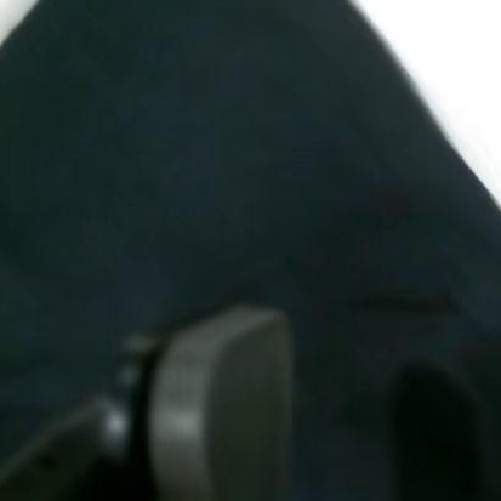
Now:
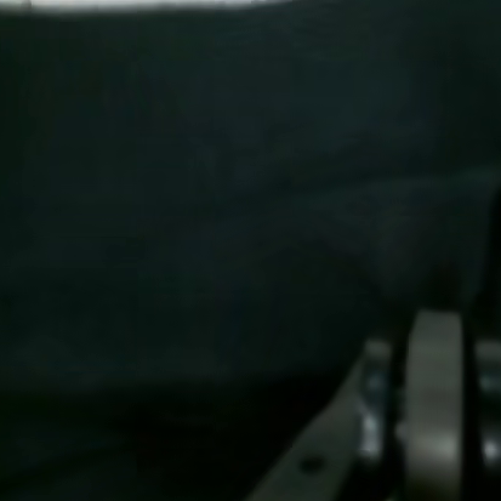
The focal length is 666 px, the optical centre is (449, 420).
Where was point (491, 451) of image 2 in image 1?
moved
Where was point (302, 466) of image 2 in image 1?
on the gripper
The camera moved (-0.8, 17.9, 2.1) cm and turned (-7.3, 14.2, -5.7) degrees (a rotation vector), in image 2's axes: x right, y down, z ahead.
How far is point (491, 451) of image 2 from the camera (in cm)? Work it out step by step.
In image 1: it moved, so can't triangulate
Depth ≈ 9.8 cm
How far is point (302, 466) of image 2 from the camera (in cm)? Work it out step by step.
In image 1: it moves with the camera, so can't triangulate
Depth ≈ 8.8 cm
